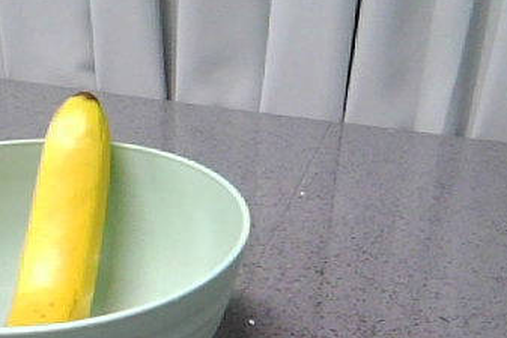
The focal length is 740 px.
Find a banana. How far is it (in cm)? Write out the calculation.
Location: (69, 208)
Endpoints: (32, 205), (104, 220)
Size in the image = sqrt((104 - 32)^2 + (220 - 205)^2) = 74 px
True size ≈ 3.8 cm
Distance = focal length * true size / size in the image = 740 * 3.8 / 74 = 38.0 cm
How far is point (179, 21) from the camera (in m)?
0.785
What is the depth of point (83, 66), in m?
0.845
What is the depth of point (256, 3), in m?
0.762
